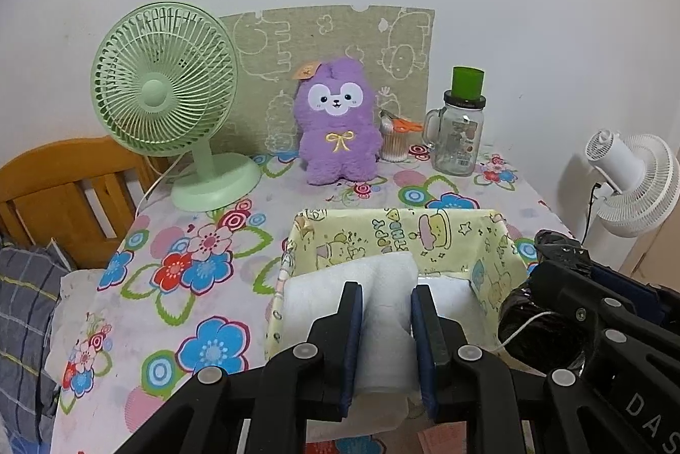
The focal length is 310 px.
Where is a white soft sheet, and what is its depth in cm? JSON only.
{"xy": [323, 293], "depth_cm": 15.0}
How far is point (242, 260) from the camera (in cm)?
36.4
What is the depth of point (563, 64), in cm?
59.2
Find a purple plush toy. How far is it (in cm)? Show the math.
Location: (336, 131)
Endpoints: (296, 126), (376, 116)
Span in pixels = √((376 - 296)² + (126 - 116)²) = 81 px
Real span ≈ 13.5 cm
Depth = focal length × real span / span in pixels = 310 × 13.5 / 81 = 51.7 cm
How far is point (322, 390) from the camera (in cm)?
6.7
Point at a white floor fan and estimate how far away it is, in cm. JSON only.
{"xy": [634, 181], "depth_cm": 58.0}
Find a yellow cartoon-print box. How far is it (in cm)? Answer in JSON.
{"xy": [431, 232], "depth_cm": 29.9}
